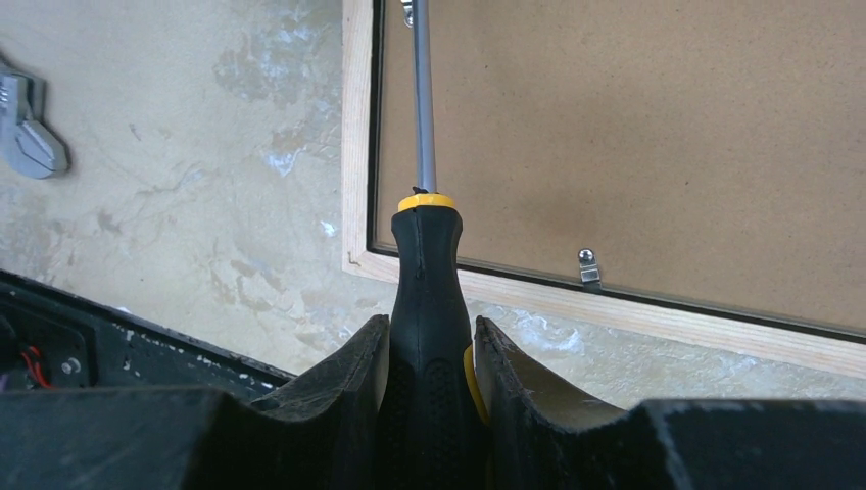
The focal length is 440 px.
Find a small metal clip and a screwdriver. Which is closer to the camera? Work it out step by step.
Small metal clip: at (590, 275), depth ≈ 20.5 cm
Screwdriver: at (431, 423), depth ≈ 9.9 cm
Comparison: 9.9 < 20.5
Answer: screwdriver
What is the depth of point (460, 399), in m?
0.103
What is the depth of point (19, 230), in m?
0.351
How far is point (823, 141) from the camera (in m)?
0.164
